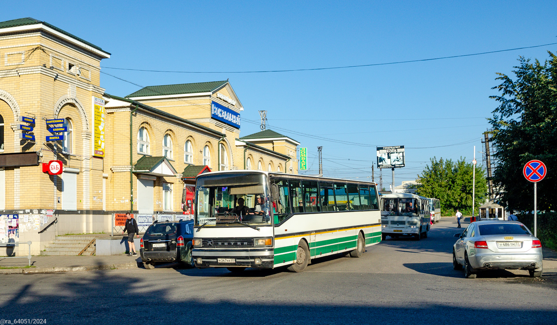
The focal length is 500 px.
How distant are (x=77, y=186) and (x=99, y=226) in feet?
8.64

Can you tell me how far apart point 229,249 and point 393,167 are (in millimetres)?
61977

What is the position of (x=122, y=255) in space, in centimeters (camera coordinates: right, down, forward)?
(-646, 386, 2070)

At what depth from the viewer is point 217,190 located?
14016 mm

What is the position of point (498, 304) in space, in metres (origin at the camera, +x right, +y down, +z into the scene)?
(3.86, 2.49, 8.80)

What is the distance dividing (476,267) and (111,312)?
8315 millimetres

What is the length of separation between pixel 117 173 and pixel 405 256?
17.0 m

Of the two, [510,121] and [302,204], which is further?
[510,121]

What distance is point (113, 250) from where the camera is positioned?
69.8ft

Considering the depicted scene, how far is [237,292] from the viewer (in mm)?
10711

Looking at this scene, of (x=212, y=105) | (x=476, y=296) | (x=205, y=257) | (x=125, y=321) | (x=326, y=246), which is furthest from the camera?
(x=212, y=105)

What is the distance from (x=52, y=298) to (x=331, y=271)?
769 centimetres

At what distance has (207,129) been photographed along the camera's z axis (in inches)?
1521

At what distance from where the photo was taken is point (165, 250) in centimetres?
1666

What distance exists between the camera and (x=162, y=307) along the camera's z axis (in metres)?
8.94

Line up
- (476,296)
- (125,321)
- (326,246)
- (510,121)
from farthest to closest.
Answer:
(510,121) > (326,246) > (476,296) > (125,321)

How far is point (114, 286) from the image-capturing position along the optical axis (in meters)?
12.4

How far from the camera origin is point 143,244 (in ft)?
55.6

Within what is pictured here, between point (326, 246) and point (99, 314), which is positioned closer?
point (99, 314)

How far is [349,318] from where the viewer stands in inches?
304

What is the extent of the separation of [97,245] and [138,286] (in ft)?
32.5

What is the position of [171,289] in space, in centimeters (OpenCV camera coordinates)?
(-245, 289, 1144)

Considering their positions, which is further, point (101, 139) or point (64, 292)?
point (101, 139)
